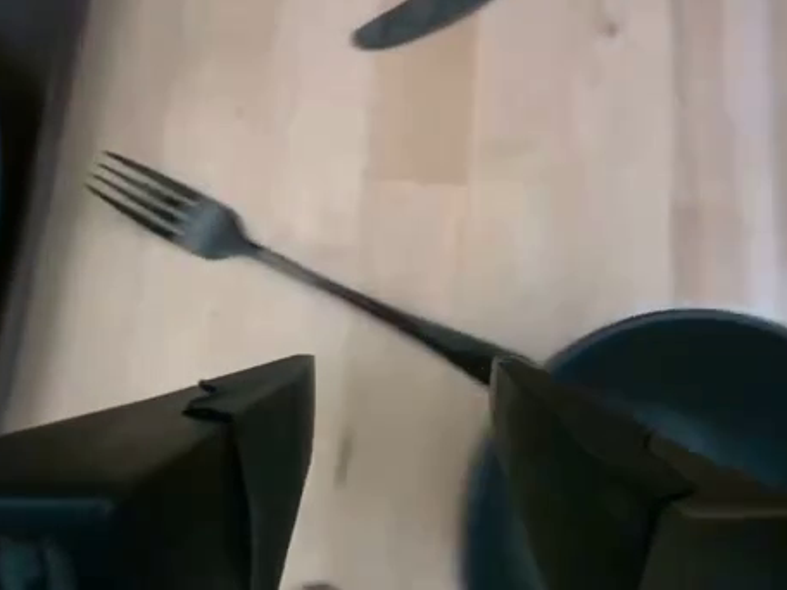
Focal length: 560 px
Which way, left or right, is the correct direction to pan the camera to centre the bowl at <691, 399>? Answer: Right
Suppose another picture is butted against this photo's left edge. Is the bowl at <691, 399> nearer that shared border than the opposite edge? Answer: No
